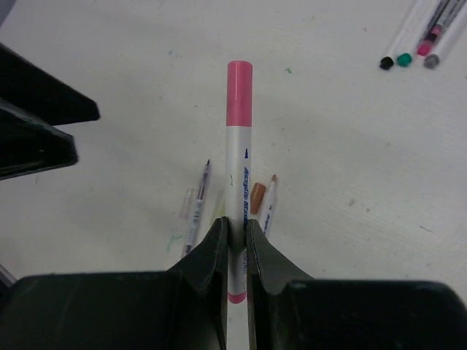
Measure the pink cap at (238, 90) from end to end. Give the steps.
Actual size ~ 2.9 cm
Opposite edges: (238, 125), (239, 61)
Size in pixels = sqrt((239 - 238)**2 + (125 - 61)**2) = 64 px
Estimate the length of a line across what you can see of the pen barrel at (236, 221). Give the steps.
Actual size ~ 8.2 cm
Opposite edges: (235, 295), (239, 126)
Size in pixels = sqrt((239 - 235)**2 + (295 - 126)**2) = 169 px
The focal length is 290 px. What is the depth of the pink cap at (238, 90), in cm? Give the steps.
Depth = focal length * actual size / size in pixels = 290 * 2.9 / 64 = 13.1 cm
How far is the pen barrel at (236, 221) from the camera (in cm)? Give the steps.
Depth = focal length * actual size / size in pixels = 290 * 8.2 / 169 = 14.1 cm
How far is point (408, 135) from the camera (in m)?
0.266
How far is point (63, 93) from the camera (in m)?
0.188
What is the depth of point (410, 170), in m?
0.259
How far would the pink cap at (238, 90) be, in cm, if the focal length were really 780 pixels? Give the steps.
Depth = focal length * actual size / size in pixels = 780 * 2.9 / 64 = 35.3 cm
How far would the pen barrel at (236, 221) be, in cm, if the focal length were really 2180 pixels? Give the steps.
Depth = focal length * actual size / size in pixels = 2180 * 8.2 / 169 = 105.8 cm
